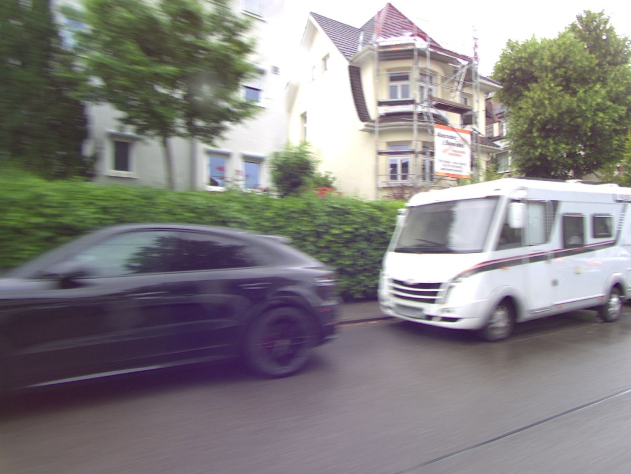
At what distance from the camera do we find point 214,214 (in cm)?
775

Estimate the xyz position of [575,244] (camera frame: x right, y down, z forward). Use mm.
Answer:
(4638, 127, 6918)

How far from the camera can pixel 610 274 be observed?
24.9ft

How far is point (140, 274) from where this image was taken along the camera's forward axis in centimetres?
379

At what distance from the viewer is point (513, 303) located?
6154mm

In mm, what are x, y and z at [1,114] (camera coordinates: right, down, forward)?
(-5590, -2089, 7212)

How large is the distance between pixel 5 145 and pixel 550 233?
9786 millimetres

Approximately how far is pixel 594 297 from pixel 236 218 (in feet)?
23.2

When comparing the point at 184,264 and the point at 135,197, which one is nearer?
the point at 184,264

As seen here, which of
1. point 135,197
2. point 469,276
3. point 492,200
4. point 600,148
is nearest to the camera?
point 469,276

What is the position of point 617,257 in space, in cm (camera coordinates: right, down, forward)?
(613, 40, 782)

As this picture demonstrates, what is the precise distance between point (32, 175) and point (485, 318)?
24.8ft

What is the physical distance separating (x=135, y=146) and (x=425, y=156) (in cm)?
1225

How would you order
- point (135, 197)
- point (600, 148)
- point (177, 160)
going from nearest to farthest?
point (135, 197) → point (177, 160) → point (600, 148)

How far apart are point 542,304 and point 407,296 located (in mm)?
2248

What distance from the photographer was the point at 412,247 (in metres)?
7.71

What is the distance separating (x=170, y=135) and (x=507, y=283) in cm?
845

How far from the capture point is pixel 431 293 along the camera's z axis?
20.8 ft

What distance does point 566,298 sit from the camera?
6.82 m

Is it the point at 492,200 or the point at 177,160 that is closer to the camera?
the point at 492,200

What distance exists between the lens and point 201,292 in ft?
13.1

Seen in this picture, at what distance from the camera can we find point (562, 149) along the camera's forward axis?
70.0 ft

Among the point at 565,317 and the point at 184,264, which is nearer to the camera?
the point at 184,264
